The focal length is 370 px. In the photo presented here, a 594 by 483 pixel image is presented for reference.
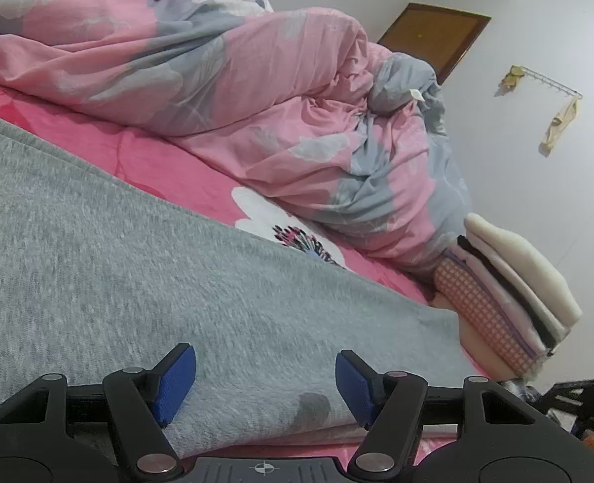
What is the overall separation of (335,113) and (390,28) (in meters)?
2.565

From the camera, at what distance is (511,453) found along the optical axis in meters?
0.058

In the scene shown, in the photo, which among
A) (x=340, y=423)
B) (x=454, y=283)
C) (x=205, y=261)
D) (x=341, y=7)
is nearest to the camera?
(x=340, y=423)

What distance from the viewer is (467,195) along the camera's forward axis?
888mm

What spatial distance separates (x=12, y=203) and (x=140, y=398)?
0.444 ft

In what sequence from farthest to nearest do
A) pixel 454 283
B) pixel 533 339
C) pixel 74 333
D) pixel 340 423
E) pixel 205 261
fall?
pixel 454 283 > pixel 533 339 > pixel 205 261 > pixel 340 423 > pixel 74 333

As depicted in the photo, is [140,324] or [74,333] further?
[140,324]

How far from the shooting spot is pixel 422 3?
7.894 feet

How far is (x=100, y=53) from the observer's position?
0.300 meters

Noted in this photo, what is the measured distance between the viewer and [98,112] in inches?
13.20

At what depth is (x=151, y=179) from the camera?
0.337m

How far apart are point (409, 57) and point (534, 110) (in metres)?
1.346

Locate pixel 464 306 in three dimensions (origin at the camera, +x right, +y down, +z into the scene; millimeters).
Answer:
(333, 121, 676)

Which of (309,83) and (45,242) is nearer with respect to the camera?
(45,242)

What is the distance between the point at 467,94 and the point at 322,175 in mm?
1888

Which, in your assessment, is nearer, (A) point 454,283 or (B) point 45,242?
(B) point 45,242

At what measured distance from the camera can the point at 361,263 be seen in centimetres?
58.8

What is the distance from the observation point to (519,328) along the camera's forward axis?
0.572 m

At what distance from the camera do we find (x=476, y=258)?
67.0cm

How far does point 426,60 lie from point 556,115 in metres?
1.033

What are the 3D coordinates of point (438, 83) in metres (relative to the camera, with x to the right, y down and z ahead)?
(0.916, -1.015, 2.102)

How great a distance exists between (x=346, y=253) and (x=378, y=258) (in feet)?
0.441

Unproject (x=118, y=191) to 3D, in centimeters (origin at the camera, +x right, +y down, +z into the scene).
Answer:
(-11.9, -3.6, 22.7)
